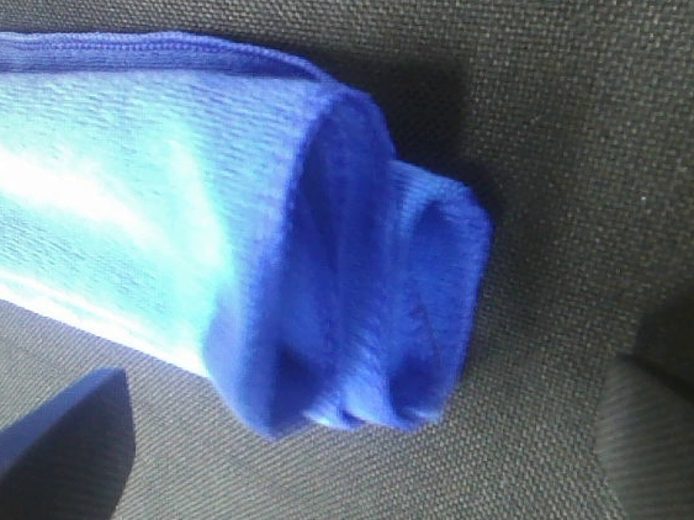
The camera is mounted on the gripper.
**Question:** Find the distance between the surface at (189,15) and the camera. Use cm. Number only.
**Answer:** 15.0

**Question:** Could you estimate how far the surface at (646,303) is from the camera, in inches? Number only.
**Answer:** 4.7

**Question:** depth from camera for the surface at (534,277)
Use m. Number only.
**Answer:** 0.129

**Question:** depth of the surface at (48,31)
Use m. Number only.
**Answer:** 0.177

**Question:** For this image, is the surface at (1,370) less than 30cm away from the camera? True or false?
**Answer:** true

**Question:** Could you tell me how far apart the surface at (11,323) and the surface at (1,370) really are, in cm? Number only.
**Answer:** 2.8

